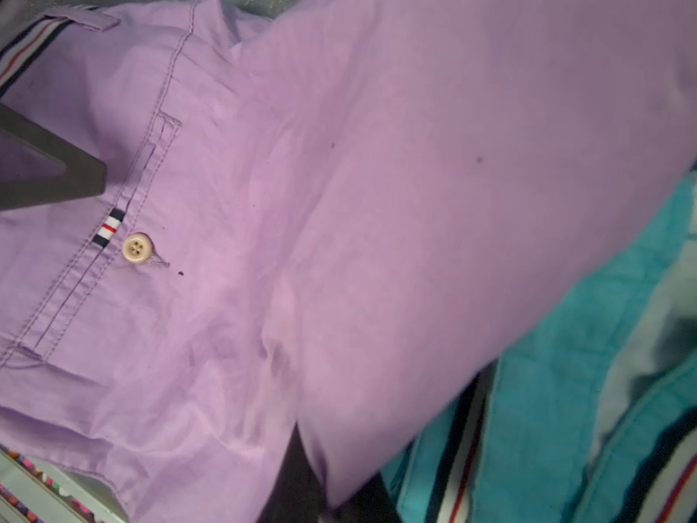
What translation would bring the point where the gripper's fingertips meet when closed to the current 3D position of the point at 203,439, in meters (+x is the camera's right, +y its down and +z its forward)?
(-0.065, 0.029, 0.039)

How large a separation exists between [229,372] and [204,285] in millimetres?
42

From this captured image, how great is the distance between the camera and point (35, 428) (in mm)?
131

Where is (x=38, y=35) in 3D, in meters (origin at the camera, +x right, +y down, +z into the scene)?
(-0.189, -0.129, 0.159)

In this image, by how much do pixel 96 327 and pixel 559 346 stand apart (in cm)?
19.9

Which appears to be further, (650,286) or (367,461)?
(650,286)

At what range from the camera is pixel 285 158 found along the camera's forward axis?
0.134m

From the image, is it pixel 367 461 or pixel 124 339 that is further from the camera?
pixel 124 339

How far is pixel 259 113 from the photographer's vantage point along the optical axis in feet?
0.478

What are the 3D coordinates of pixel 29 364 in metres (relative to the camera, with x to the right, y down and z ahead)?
(-0.155, 0.046, 0.127)

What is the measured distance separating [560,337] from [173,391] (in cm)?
16.4

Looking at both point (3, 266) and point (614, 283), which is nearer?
point (614, 283)

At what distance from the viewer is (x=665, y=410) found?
0.103 metres

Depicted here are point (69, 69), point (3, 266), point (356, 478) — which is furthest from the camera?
point (69, 69)

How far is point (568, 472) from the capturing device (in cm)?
10.5

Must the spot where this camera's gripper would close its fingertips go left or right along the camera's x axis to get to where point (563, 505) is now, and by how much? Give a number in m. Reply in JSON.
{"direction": "right", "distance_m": 0.075}

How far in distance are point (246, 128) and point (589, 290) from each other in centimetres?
15.7

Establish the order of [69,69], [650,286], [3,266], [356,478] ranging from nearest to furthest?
[356,478], [650,286], [3,266], [69,69]

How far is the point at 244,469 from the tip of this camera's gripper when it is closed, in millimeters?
67

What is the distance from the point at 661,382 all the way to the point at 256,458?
0.148 metres

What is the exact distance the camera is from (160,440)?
13.3 centimetres

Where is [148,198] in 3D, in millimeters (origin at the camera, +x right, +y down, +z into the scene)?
(-107, -32, 146)

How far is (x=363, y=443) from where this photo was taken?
7.6 cm

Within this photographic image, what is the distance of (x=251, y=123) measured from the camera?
147mm

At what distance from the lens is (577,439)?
0.104m

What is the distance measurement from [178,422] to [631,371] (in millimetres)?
180

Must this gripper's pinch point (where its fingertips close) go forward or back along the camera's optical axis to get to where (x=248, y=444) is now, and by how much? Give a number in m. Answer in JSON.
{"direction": "forward", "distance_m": 0.031}
